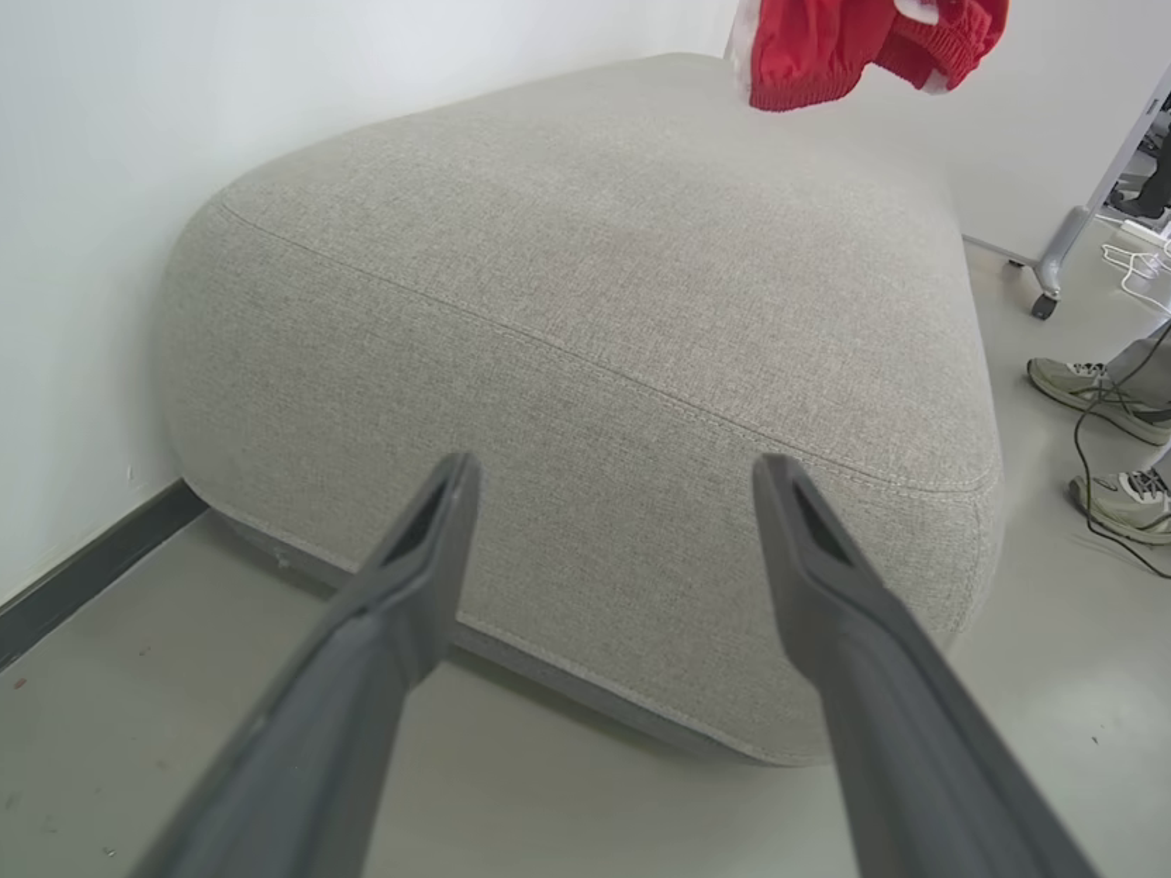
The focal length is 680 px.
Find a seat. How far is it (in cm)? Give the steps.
Position in the image: (614, 263)
Opposite edges: (238, 179), (1002, 535)
Apparent size = sqrt((1002 - 238)^2 + (535 - 179)^2) = 843 px
True size ≈ 51.3 cm
Depth = focal length * true size / apparent size = 680 * 51.3 / 843 = 41.4 cm
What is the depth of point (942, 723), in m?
0.072
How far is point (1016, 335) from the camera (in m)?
1.476
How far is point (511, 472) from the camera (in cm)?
39.2
